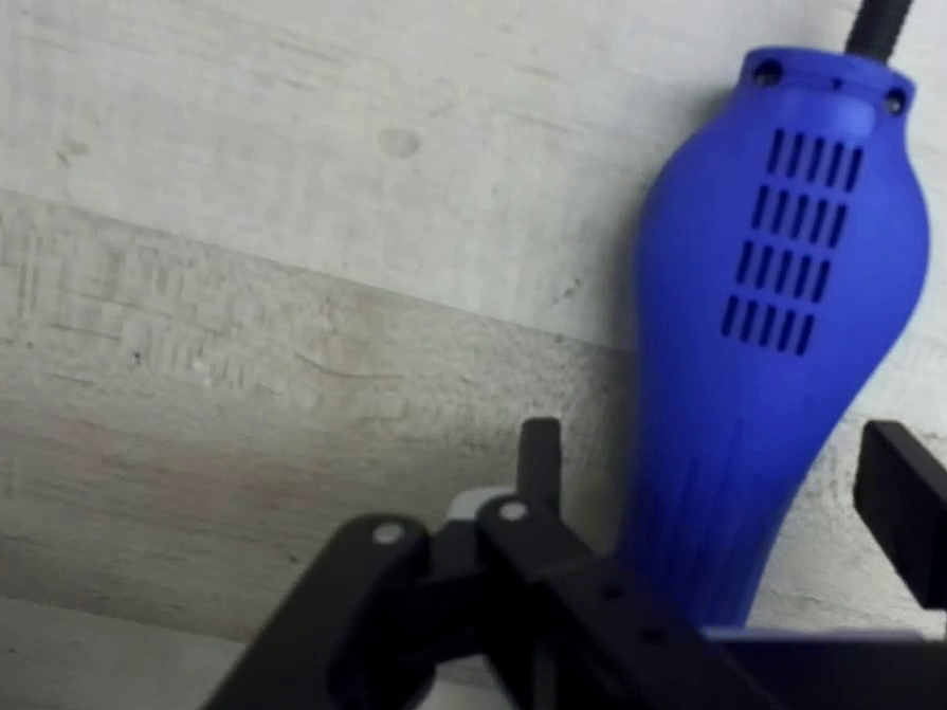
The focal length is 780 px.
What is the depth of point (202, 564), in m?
0.183
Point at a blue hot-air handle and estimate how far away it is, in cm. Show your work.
Location: (781, 255)
Opposite edges: (635, 260), (862, 384)
Span in pixels = √((862 - 635)² + (384 - 260)²) = 259 px
Physical span ≈ 4.9 cm
Distance from the camera = focal length × physical span / span in pixels = 780 × 4.9 / 259 = 14.8 cm
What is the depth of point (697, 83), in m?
0.166
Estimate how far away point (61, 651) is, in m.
0.186
